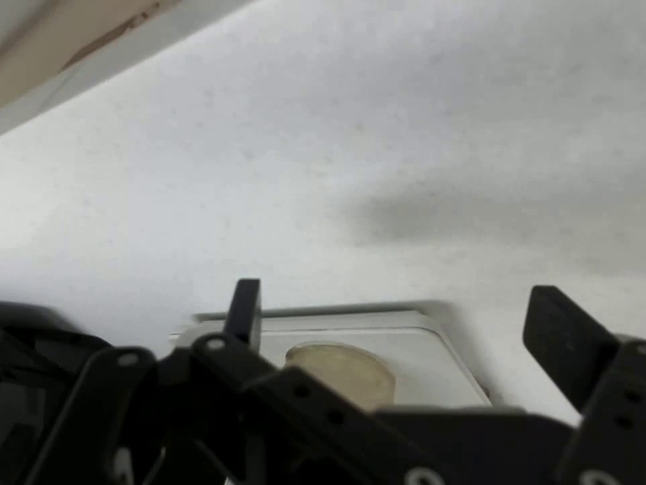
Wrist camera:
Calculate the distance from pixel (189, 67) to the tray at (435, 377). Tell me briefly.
Around 8 inches, point to point.
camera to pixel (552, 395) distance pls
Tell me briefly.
It's roughly 12 inches from the lens.
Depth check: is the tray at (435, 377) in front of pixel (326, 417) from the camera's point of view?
Nope
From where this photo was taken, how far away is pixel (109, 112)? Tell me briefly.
It's about 8 inches away.
